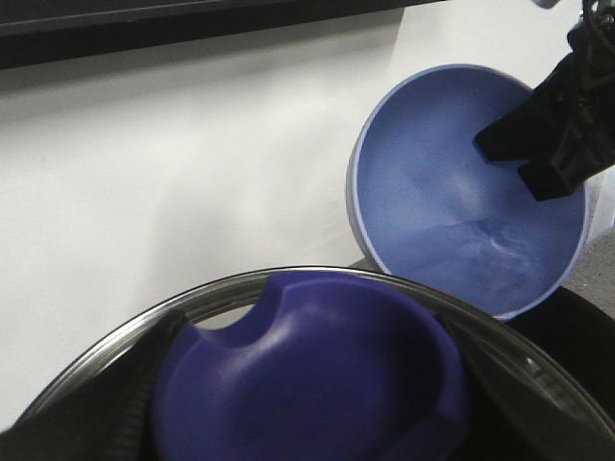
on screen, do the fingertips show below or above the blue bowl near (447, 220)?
below

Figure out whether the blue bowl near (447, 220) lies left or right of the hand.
right

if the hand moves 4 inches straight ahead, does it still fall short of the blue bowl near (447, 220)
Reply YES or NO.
YES

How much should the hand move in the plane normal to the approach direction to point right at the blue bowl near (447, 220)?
4.1 inches to the right; 2.1 inches down

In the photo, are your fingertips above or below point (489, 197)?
below

